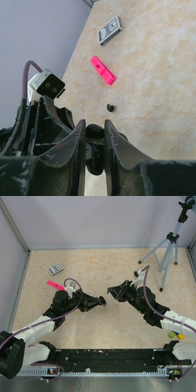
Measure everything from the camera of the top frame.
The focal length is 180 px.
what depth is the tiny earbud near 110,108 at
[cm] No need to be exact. Approximately 45 centimeters.
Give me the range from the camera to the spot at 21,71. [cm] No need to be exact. Estimated at 68 centimeters.
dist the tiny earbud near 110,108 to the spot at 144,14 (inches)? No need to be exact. They're about 11 inches apart.
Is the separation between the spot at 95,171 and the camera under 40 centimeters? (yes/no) Yes
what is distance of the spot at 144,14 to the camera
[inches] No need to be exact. About 20 inches.
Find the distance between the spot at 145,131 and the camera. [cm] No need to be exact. The spot at 145,131 sits about 37 centimeters away.
